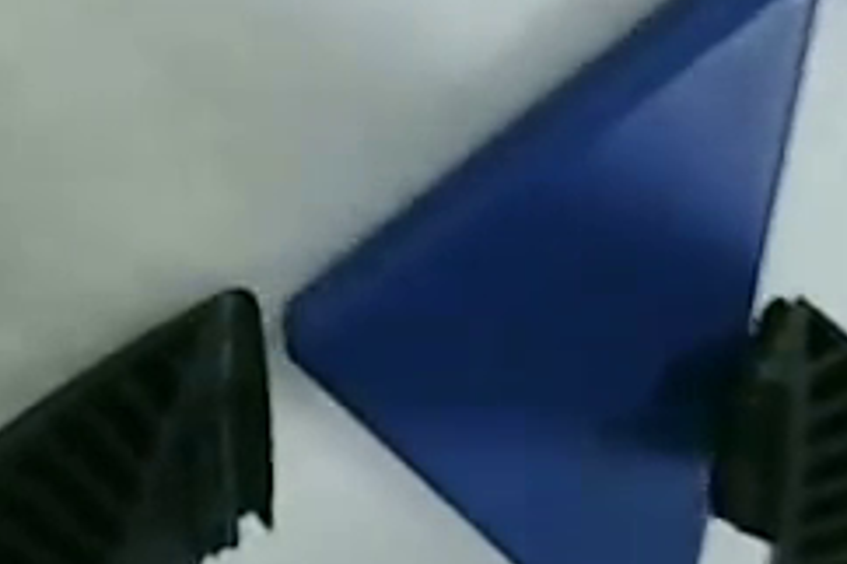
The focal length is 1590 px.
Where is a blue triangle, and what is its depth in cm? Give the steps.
Pixel: (533, 338)
Endpoints: (376, 231), (750, 310)
Apparent size = √((750 − 376)² + (310 − 231)²) = 382 px
Real size ≈ 3.4 cm
Depth = focal length × real size ÷ apparent size = 1590 × 3.4 ÷ 382 = 14.2 cm
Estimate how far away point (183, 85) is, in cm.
13.6
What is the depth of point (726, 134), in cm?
13.7
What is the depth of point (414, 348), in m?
0.142
